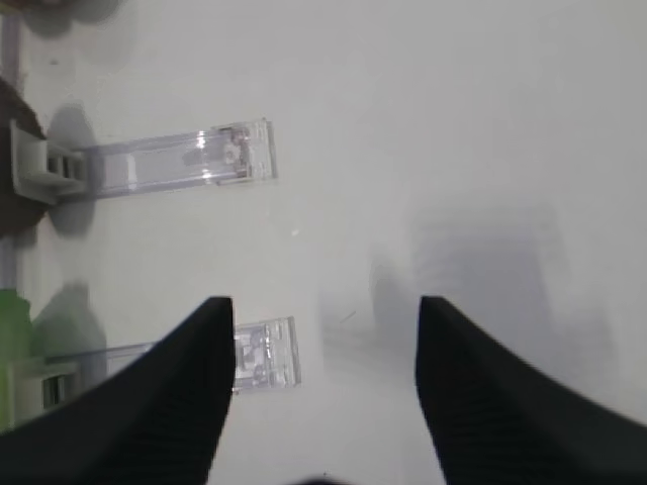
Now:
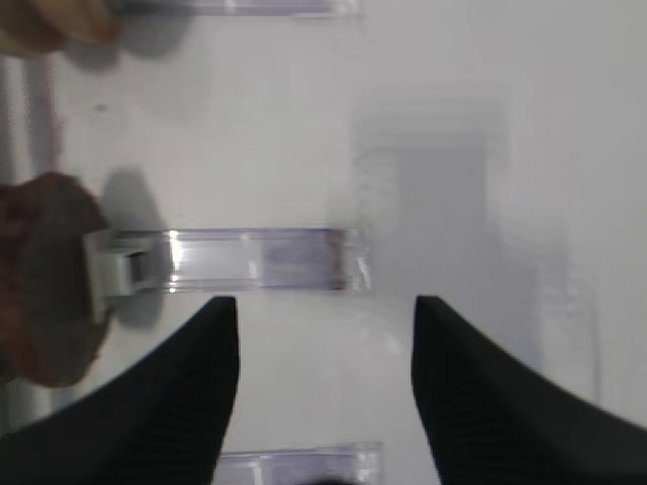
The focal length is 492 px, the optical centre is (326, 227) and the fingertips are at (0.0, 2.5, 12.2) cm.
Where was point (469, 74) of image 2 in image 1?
out of view
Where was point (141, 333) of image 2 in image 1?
[74, 239]
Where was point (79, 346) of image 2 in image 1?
[9, 210]
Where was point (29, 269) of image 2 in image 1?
out of view
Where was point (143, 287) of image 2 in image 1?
[73, 190]
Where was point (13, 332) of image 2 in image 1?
out of view
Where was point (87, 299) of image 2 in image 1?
[10, 172]
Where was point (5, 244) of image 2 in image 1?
out of view
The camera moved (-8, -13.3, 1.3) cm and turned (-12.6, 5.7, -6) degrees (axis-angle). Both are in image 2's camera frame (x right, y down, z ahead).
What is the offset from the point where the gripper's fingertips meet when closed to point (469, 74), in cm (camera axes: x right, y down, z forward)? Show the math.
Same point in image 1: out of view, so can't triangulate
Depth by eye ≈ 26.9 cm
Right of the camera = (x - centre x) · depth / focal length = (469 - 326) · 26.9 / 492 = 7.8 cm
Down from the camera = (y - centre y) · depth / focal length = (74 - 227) · 26.9 / 492 = -8.4 cm
From the fingertips = (right, down, depth) - fingertips = (7.8, -8.4, 26.9) - (0.0, 2.5, 12.2) = (7.8, -10.9, 14.7) cm
If I closed now, would that point be between the fingertips? no
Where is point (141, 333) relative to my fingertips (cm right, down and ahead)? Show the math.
Same point in image 1: (74, 239)
Lens distortion: small
Without the rotation = (74, 239) rotated by (12.6, -5.7, 6) degrees = (7, 95)
Shift in y = 95 - 333 = -238 px
Pixels from centre = 95 - 227 = -132 px
Depth = (focal length · move down - pixels from centre · move ahead) / shift = (492 · (-13.3) - (-132) · 1.3) / (-238) = (-6543.6 - (-171.6)) / (-238) = -6372 / (-238) = 26.8 cm
Right of the camera = (x - centre x) · depth / focal length = (141 - 326) · 26.8 / 492 = -10.1 cm
Down from the camera = (y - centre y) · depth / focal length = (333 - 227) · 26.8 / 492 = 5.8 cm
From the fingertips = (right, down, depth) - fingertips = (-10.1, 5.8, 26.8) - (0.0, 2.5, 12.2) = (-10.1, 3.3, 14.6) cm
If I closed now, would that point be between the fingertips? no
